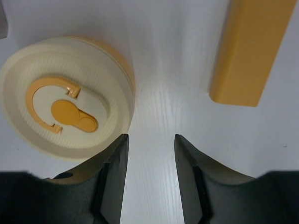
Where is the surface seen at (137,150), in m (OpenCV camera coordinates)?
(-0.016, 0.053, 0.270)

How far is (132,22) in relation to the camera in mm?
198

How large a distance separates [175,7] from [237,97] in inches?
4.35

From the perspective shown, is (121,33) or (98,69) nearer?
(98,69)

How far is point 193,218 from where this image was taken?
7.9 centimetres

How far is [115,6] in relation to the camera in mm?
192

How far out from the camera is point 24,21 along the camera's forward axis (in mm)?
199

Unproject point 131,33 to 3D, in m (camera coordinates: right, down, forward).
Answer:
(-0.019, -0.081, 0.203)

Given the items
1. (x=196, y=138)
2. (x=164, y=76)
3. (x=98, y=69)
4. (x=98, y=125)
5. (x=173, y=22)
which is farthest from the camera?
(x=196, y=138)

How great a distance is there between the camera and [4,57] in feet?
0.707

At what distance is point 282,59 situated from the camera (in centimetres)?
21.2

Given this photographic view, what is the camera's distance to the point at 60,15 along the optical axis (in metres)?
0.196

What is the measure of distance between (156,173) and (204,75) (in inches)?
6.21

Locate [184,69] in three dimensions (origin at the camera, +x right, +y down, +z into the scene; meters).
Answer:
(0.039, -0.048, 0.219)

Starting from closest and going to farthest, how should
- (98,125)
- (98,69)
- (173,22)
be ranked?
1. (98,69)
2. (98,125)
3. (173,22)

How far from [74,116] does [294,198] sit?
0.167 meters

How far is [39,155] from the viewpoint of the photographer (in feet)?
0.907

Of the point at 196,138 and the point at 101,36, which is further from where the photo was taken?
the point at 196,138

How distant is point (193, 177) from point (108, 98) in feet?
0.359

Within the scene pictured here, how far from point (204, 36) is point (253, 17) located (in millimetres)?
48

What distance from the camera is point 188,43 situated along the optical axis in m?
0.206

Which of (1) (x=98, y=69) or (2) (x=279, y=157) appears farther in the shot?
(2) (x=279, y=157)

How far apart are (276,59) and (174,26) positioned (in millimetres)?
119
